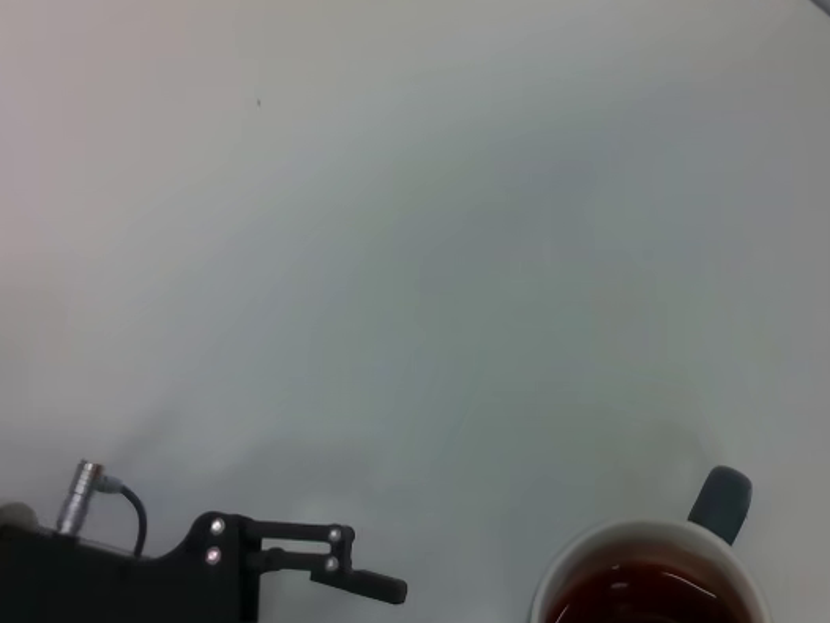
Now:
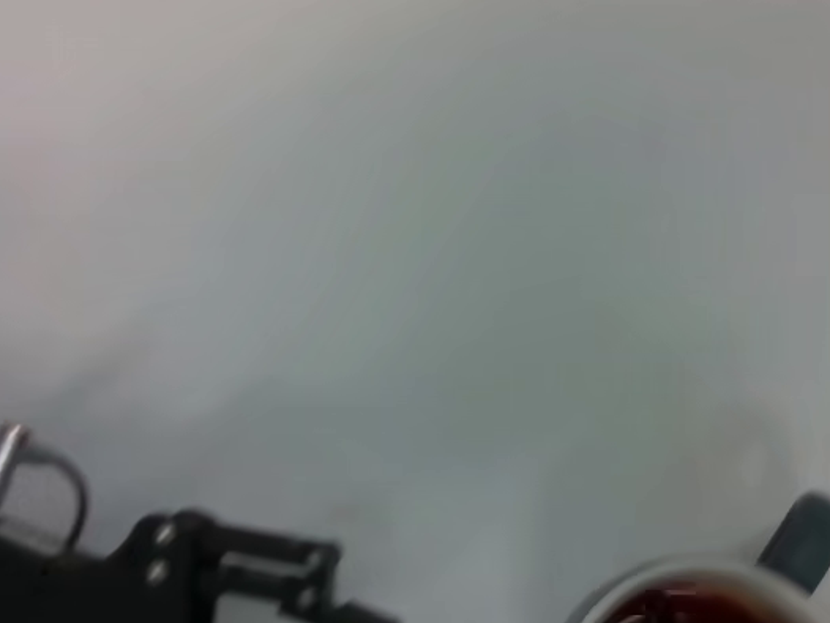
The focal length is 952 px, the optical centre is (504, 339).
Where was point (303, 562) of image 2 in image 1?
[327, 538]
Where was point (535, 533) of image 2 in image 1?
[512, 532]
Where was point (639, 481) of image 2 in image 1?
[593, 481]
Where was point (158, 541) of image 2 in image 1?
[213, 531]
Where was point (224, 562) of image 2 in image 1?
[265, 546]
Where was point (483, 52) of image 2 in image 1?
[438, 157]
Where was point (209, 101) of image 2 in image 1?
[216, 216]
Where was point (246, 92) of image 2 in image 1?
[247, 206]
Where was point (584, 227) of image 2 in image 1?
[531, 285]
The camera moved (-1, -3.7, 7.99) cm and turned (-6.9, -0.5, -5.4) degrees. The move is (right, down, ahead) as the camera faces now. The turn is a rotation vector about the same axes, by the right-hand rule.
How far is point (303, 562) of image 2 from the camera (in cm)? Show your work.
Match in image 1: (327, 538)
Lens distortion: small
Corrected for the turn = (327, 538) rotated by (6.9, 0.5, 5.4) degrees = (326, 404)
Shift in y = 404 - 562 = -158 px
Pixels from centre = 404 - 339 = 65 px
Depth = (focal length * move down - pixels from centre * move ahead) / shift = (952 * (-3.7) - 65 * 7.99) / (-158) = (-3522.4 - 519.35) / (-158) = -4041.75 / (-158) = 25.6 cm
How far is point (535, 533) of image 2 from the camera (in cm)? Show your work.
Match in image 1: (512, 532)
Lens distortion: small
Corrected for the turn = (512, 532) rotated by (6.9, 0.5, 5.4) degrees = (508, 415)
Shift in y = 415 - 533 = -118 px
Pixels from centre = 415 - 339 = 76 px
Depth = (focal length * move down - pixels from centre * move ahead) / shift = (952 * (-3.7) - 76 * 7.99) / (-118) = (-3522.4 - 607.24) / (-118) = -4129.64 / (-118) = 35.0 cm
